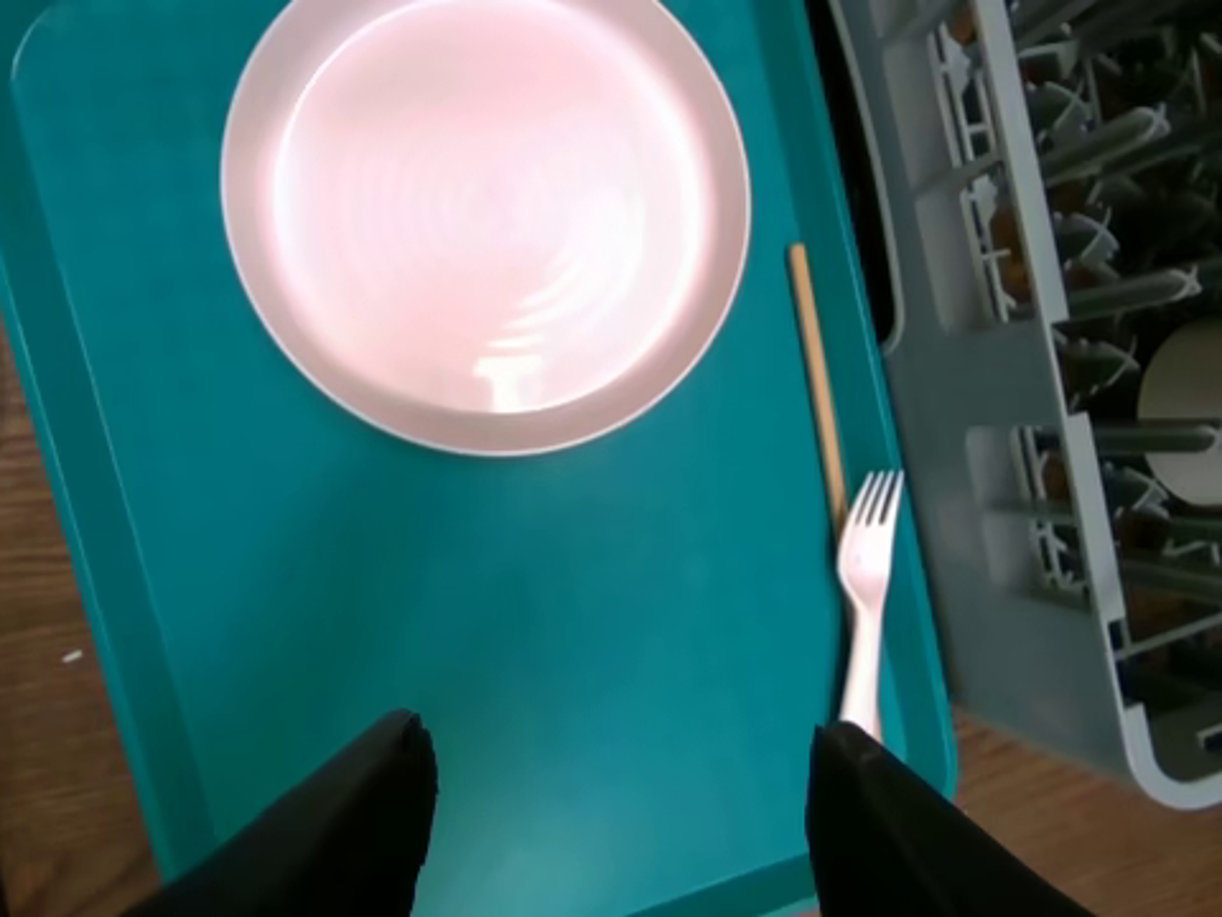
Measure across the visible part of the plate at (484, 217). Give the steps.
Real span ~ 18.5 cm
Edge pixels: (227, 227), (749, 227)
Span in pixels = 749 - 227 = 522 px
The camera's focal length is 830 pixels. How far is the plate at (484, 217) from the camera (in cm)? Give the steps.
Depth = focal length * real span / span in pixels = 830 * 18.5 / 522 = 29.4 cm
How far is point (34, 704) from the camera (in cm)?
29.1
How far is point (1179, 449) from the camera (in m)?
0.280
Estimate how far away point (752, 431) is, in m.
0.335
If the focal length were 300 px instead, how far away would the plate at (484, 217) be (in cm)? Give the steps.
Depth = focal length * real span / span in pixels = 300 * 18.5 / 522 = 10.6 cm
